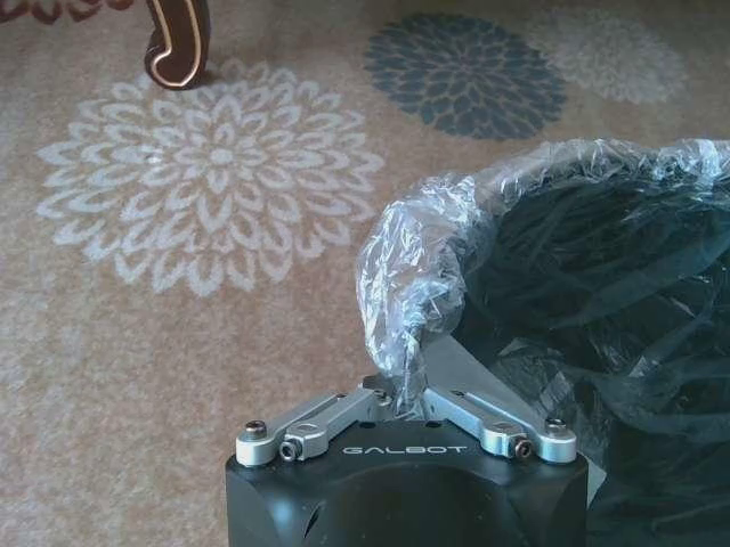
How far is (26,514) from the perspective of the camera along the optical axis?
388 millimetres

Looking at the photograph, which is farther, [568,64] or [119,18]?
[568,64]

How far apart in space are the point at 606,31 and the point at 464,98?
0.456 meters

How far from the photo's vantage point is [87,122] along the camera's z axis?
0.632 meters

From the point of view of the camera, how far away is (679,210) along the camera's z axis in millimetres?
212

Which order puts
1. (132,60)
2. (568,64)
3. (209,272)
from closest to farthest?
(209,272), (132,60), (568,64)

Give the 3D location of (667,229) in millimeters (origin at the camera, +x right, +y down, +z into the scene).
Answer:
(149, -25, 221)

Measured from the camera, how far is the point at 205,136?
649 millimetres

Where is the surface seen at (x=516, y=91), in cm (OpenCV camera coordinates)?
(27.0, -34.1, 80.8)

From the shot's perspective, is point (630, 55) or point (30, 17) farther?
point (630, 55)

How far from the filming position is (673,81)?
2.948 ft

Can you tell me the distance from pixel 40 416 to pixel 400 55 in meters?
0.768

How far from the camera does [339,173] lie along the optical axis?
0.646 metres

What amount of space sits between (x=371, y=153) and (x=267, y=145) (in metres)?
0.154

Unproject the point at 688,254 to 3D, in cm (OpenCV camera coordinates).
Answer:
(16.5, -1.3, 22.9)

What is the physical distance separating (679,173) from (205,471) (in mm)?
435

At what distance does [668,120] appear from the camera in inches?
32.52

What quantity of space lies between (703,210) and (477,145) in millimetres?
539

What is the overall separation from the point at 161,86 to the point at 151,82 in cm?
2.0

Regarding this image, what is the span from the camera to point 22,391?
0.439 m

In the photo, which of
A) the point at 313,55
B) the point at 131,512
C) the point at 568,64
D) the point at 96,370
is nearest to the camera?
the point at 131,512

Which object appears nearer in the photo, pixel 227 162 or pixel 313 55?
pixel 227 162

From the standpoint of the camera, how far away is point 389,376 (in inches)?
6.50
